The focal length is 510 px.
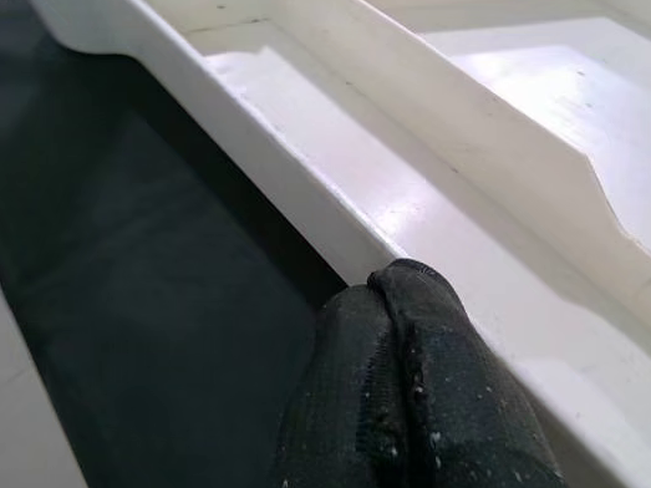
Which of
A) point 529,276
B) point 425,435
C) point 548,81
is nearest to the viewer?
point 425,435

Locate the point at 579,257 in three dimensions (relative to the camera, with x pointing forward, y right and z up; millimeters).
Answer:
(145, 74, -4)

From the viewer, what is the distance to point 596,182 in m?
0.131

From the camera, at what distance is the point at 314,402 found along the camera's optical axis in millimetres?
62

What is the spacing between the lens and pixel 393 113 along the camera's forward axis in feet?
0.616

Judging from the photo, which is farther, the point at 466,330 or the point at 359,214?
the point at 359,214

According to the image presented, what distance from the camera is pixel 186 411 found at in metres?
0.130

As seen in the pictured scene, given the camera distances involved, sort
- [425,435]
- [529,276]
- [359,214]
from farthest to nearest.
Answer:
[529,276], [359,214], [425,435]

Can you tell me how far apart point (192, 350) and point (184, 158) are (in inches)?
2.99

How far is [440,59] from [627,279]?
3.34 inches

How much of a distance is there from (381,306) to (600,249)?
0.092 metres

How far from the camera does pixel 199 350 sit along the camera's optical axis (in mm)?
139

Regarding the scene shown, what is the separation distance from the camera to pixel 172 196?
17.7 centimetres

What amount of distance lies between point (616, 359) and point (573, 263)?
0.101ft

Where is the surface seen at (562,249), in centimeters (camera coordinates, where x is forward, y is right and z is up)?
(15.0, 7.1, -0.2)

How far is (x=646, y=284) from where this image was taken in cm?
13.1

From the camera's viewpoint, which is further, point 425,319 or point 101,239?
point 101,239

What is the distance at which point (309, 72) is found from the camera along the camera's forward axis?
0.203 m

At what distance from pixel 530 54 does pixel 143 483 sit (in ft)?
0.702

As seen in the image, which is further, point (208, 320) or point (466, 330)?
point (208, 320)

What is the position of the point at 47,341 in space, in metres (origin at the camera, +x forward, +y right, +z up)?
(0.145, -0.078, -0.028)

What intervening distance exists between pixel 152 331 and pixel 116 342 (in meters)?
0.010

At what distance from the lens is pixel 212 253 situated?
156 mm
